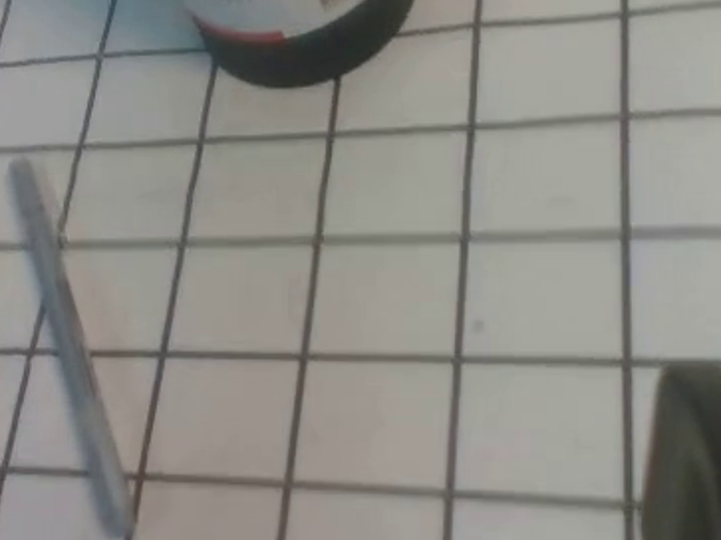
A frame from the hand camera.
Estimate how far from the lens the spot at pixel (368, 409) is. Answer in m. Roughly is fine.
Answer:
0.36 metres
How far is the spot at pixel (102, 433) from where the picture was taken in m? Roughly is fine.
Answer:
0.37 metres
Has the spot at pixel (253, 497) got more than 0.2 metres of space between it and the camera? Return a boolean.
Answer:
True
